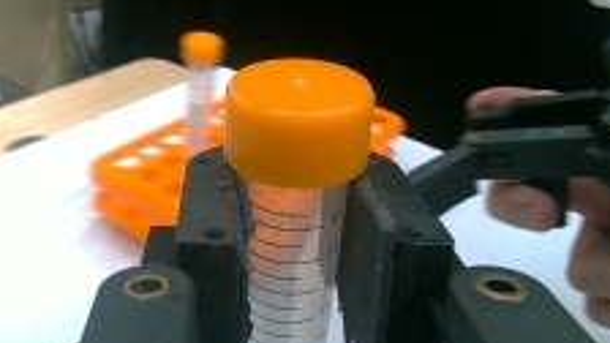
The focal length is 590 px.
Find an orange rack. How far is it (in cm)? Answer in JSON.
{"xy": [140, 170], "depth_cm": 37.4}
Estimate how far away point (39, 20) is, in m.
1.824
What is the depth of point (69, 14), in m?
1.837
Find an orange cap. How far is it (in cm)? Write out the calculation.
Location: (300, 99)
Opposite edges: (224, 116), (368, 130)
Apparent size = √((368 − 224)² + (130 − 116)²) = 145 px
Actual size ≈ 2.2 cm
Distance = focal length × actual size / apparent size = 590 × 2.2 / 145 = 9.0 cm
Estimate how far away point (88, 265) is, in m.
0.366
